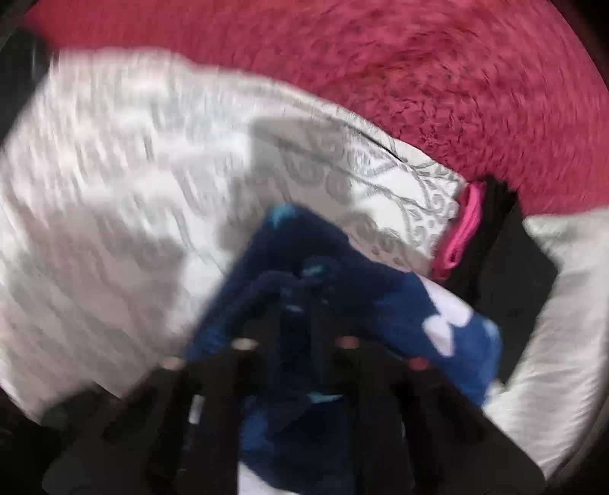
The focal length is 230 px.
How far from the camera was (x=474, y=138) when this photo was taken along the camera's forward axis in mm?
191

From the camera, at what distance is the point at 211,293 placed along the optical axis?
0.557 feet

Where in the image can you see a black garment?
[502, 259]

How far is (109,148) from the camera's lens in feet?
0.54

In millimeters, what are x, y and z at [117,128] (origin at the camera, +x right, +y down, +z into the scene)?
(-182, -116, 166)

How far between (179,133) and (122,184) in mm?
70

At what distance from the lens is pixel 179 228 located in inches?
6.75

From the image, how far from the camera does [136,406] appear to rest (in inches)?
1.74

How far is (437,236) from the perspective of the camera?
0.24m

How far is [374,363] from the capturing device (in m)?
0.07

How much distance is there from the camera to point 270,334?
0.08 m

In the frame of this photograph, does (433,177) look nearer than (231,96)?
No

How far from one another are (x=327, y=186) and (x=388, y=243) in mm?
79

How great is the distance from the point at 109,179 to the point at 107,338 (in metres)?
0.14

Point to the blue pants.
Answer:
(400, 305)

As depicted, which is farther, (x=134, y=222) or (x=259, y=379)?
(x=134, y=222)

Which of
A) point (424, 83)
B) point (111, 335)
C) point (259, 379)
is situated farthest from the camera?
point (424, 83)

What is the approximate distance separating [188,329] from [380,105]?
0.905 feet

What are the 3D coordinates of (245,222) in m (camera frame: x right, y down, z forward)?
(-0.040, -0.016, 0.182)
